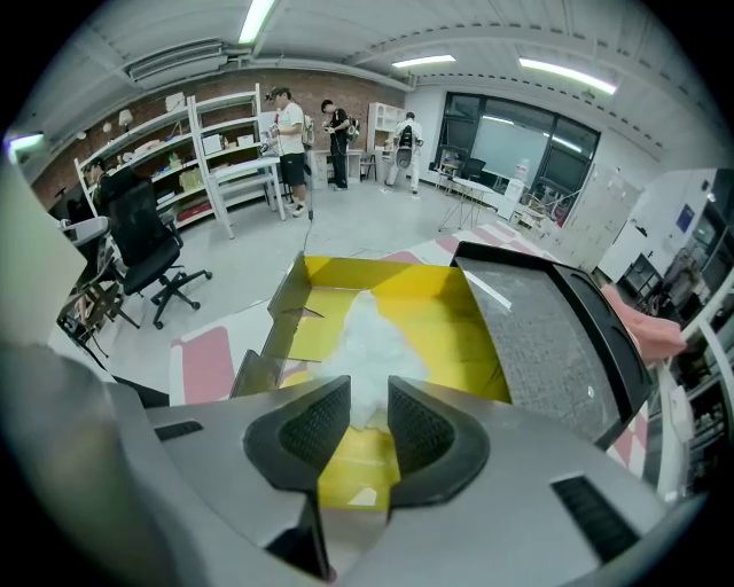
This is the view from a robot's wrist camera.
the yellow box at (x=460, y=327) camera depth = 18.4cm
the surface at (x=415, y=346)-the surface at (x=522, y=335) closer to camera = The surface at (x=522, y=335)
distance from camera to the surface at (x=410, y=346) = 16.6cm
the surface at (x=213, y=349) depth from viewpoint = 14.7cm
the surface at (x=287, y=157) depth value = 166.1cm
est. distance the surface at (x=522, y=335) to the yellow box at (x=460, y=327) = 7.6cm
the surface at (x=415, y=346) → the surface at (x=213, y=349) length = 22.0cm
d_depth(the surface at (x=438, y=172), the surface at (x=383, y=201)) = 79.5cm
